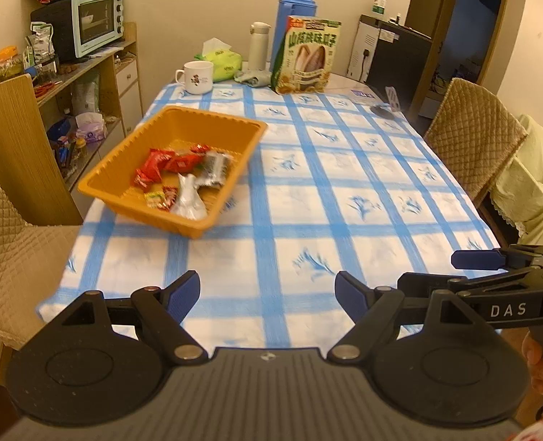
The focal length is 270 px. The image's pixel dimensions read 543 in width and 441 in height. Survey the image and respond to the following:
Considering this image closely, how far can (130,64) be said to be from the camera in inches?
43.89

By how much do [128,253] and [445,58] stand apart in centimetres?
454.5

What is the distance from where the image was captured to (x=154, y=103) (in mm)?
622

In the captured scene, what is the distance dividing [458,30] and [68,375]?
4609 mm

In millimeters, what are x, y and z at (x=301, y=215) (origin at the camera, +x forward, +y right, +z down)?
(409, 46, -7)

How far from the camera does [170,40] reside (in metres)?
1.138

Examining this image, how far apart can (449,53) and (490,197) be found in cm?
279.4

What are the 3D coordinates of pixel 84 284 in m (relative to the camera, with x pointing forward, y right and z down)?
(0.277, -0.239, 0.085)

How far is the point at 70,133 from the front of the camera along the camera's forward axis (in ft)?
2.952

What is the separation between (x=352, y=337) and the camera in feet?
0.217

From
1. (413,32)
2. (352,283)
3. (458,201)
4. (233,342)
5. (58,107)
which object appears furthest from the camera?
(58,107)

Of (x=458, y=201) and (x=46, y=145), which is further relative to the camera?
(x=46, y=145)

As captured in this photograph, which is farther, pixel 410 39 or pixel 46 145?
pixel 410 39

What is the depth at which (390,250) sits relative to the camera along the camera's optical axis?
38.4 cm

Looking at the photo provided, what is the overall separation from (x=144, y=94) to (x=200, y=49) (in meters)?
0.445

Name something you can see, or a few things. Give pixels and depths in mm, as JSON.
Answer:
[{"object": "white flask", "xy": [258, 44], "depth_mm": 795}, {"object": "toaster oven", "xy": [90, 21], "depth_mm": 738}, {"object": "white mug", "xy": [197, 76], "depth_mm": 624}, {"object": "dark foil packet", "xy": [217, 167], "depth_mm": 424}, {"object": "blue thermos", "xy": [297, 10], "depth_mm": 620}, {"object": "orange plastic tray", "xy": [130, 150], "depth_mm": 389}]

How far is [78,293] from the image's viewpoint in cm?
26.7

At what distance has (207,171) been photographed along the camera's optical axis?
41.8 centimetres
